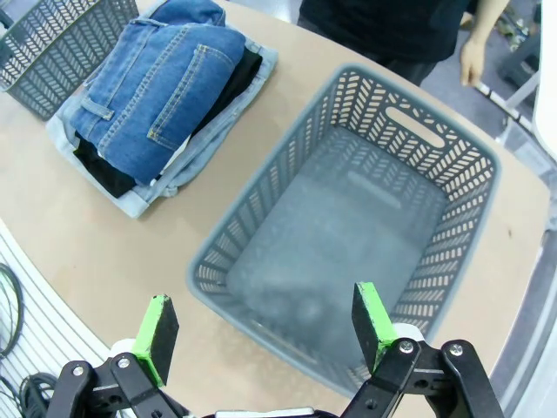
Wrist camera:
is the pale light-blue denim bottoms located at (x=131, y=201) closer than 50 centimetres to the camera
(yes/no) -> Yes.
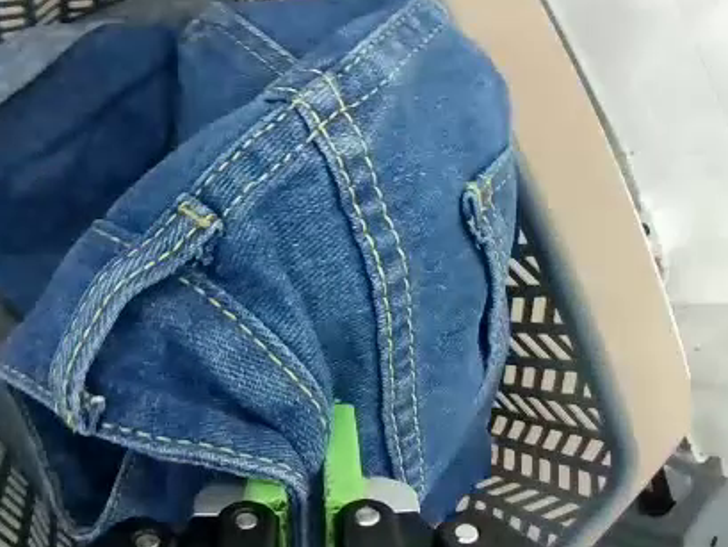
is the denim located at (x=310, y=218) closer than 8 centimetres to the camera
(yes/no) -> No.
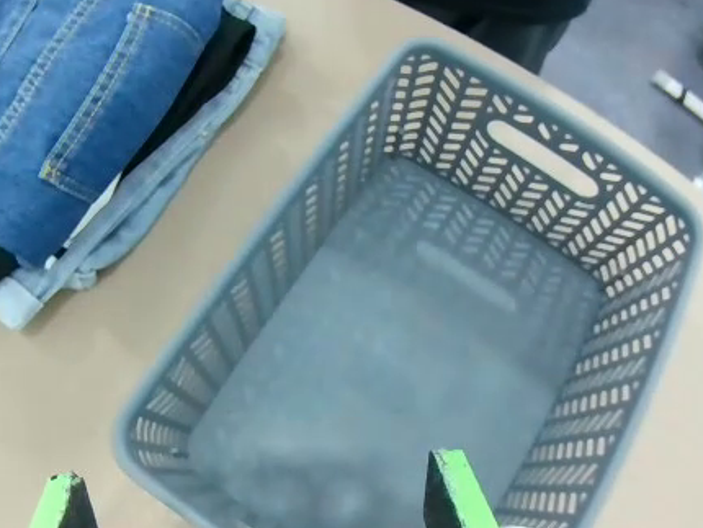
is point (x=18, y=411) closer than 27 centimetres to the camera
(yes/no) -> No.
